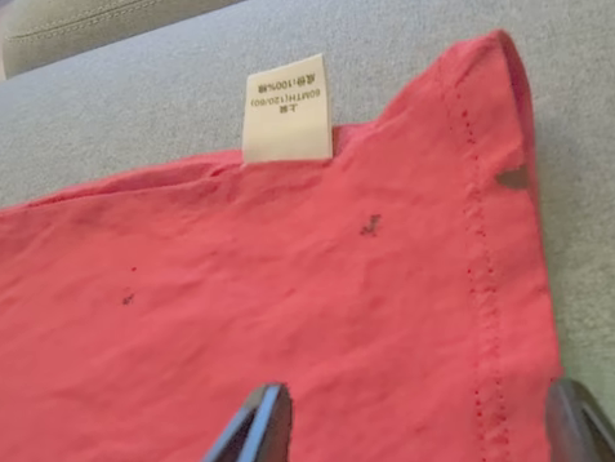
Between the care label seen at x=286, y=106 and the spot at x=36, y=440, the greater distance from the camera belongs to the care label seen at x=286, y=106.
Between the spot at x=485, y=256 and the spot at x=453, y=156, the greater distance from the camera belongs to the spot at x=453, y=156.
Between the spot at x=371, y=21 and the spot at x=534, y=359, the greater distance from the camera belongs to the spot at x=371, y=21.
Between the spot at x=206, y=76 and the spot at x=584, y=25, the greater distance from the camera belongs to the spot at x=206, y=76.
The segment joining the spot at x=584, y=25 and the care label seen at x=286, y=106 has a length of 98 mm.
